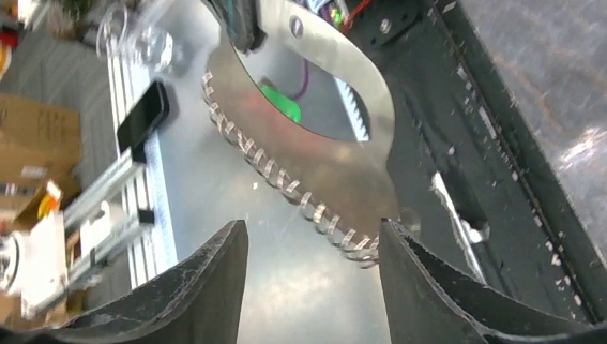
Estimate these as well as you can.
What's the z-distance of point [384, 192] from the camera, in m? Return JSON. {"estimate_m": 0.182}
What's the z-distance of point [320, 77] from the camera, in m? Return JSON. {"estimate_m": 0.545}
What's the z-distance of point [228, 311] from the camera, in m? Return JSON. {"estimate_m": 0.115}
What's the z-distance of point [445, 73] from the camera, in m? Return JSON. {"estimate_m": 0.439}
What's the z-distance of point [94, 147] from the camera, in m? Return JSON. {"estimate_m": 2.745}
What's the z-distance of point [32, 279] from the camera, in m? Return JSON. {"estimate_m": 0.823}
